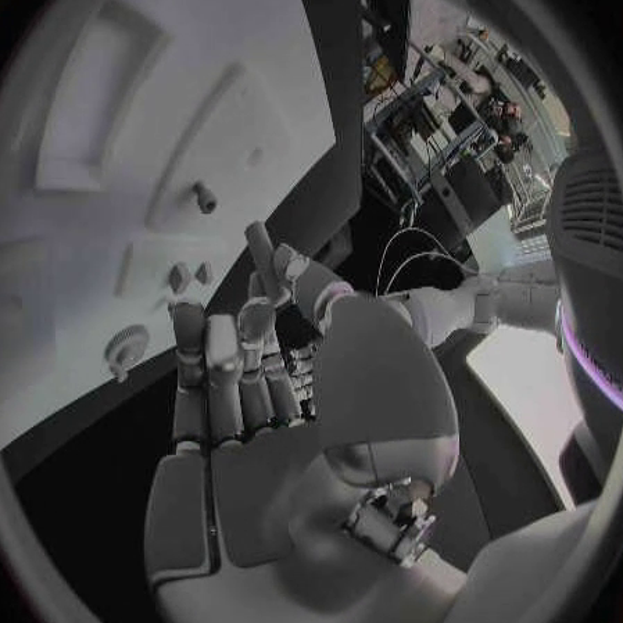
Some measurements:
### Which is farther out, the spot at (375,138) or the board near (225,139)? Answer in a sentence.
The spot at (375,138) lies farther out.

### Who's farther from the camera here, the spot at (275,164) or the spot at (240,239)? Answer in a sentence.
My answer is the spot at (240,239).

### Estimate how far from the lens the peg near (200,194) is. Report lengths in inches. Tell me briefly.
Roughly 4.4 in.

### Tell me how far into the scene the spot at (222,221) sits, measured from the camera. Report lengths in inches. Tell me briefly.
Looks like 6.9 in.

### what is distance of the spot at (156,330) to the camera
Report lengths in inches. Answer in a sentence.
The spot at (156,330) sits about 8.3 in away.

